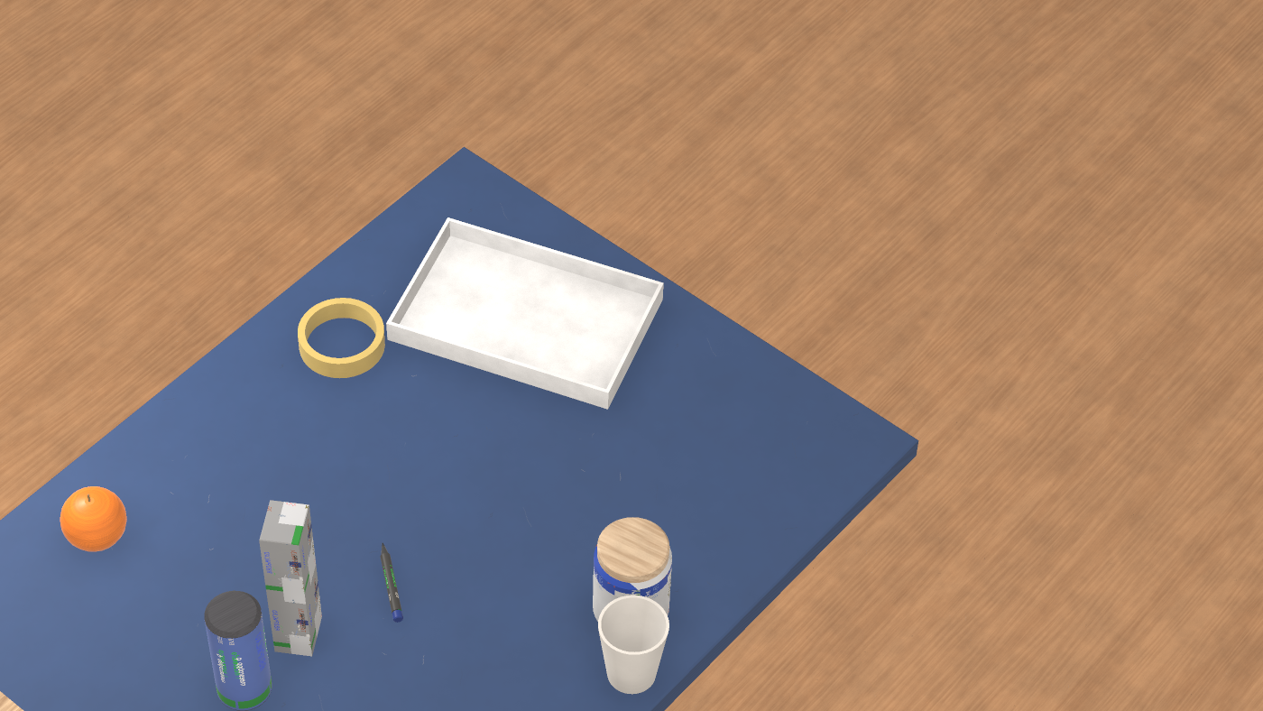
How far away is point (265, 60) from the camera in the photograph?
424.1cm

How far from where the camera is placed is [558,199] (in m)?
4.068

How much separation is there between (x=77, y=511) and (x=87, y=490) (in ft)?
0.088

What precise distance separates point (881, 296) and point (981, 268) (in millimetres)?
159

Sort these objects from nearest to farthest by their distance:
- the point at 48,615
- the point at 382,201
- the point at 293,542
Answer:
the point at 293,542, the point at 48,615, the point at 382,201

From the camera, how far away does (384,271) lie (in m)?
2.993

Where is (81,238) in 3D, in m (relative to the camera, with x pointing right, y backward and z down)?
(-0.803, -3.997, -0.171)

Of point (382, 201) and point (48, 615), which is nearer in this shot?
point (48, 615)

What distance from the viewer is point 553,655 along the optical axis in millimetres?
2681

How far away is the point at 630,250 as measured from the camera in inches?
157.78

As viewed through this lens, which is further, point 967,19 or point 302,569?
point 967,19

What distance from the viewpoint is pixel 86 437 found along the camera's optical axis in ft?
12.354

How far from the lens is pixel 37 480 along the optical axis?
371.7 centimetres

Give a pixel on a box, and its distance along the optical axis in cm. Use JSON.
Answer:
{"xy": [290, 577], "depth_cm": 257.2}

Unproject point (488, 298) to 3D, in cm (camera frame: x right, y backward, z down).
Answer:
(-15.5, -296.7, -6.2)

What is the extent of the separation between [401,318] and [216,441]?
0.248 meters

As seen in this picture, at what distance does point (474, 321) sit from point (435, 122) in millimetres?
1266

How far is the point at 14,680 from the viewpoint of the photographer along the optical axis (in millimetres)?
2648
